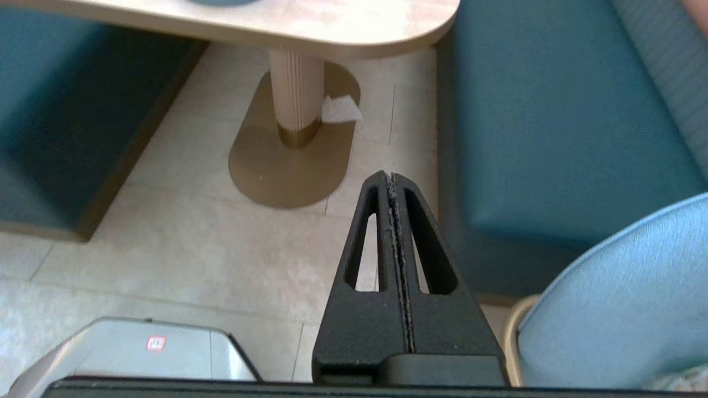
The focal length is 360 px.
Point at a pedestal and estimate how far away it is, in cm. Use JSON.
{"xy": [296, 94], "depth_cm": 104.4}
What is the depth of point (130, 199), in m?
1.053
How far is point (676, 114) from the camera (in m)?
0.779
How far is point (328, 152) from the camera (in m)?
1.206
